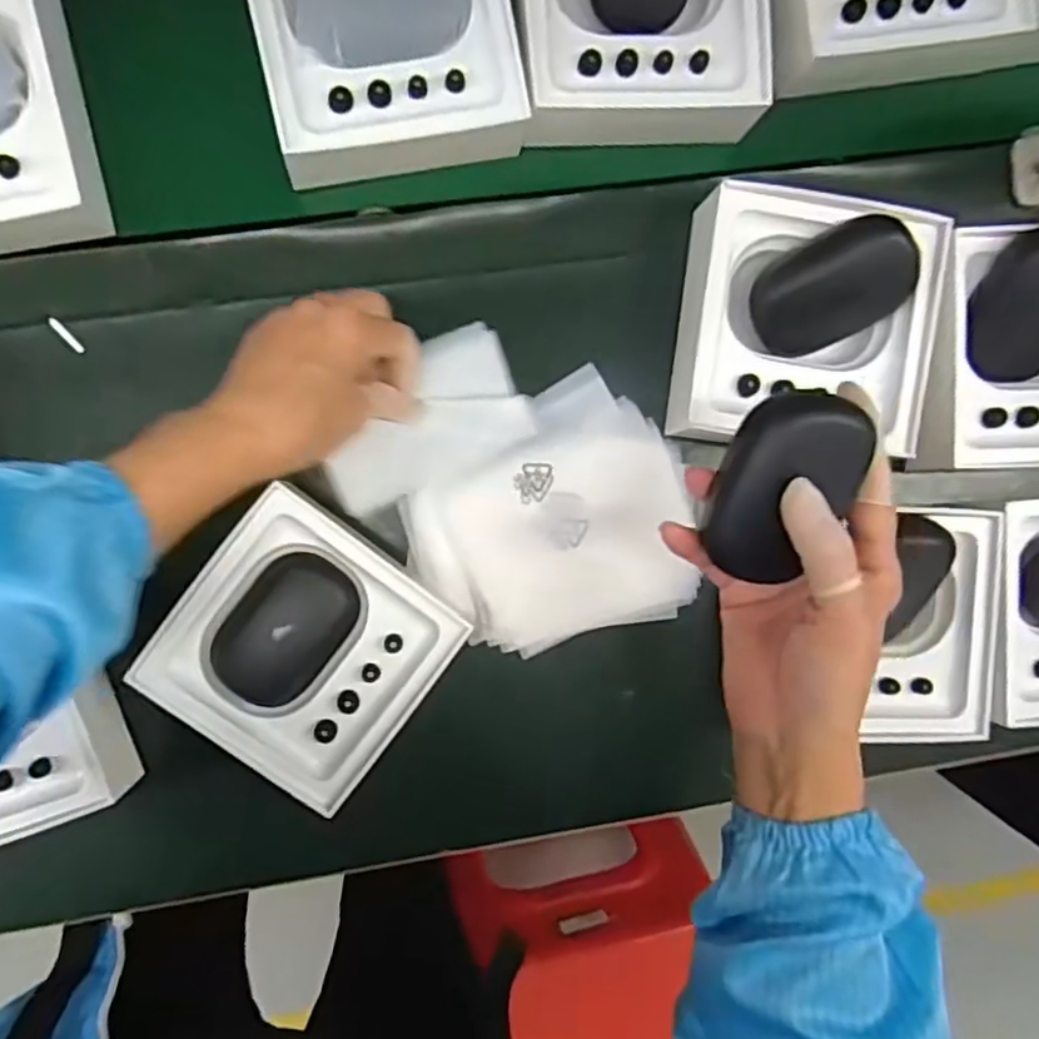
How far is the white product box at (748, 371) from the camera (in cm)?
43.8
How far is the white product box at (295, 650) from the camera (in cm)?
43.8
